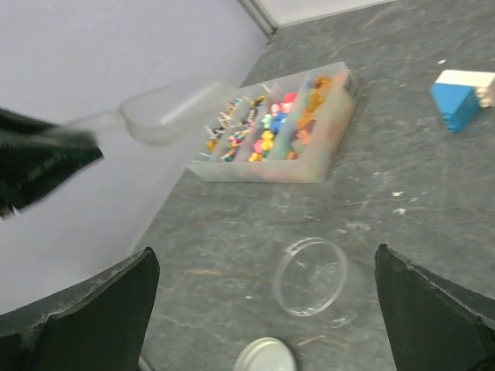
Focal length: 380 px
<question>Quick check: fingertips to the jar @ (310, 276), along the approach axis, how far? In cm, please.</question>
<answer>Looks like 14.5 cm.</answer>
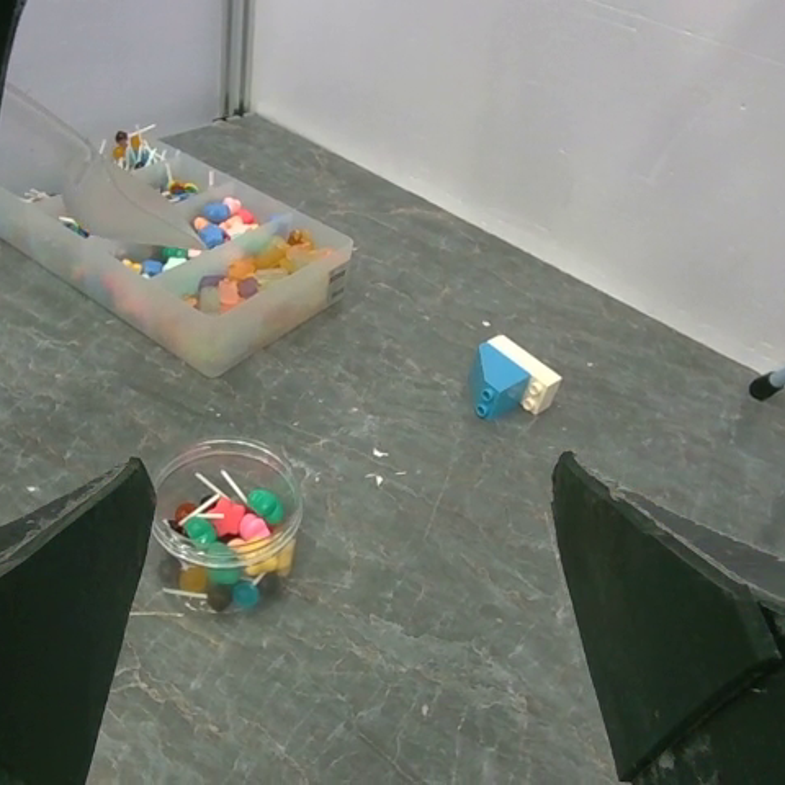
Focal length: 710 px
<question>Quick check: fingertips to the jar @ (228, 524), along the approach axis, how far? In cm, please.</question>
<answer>Looks like 12.1 cm.</answer>
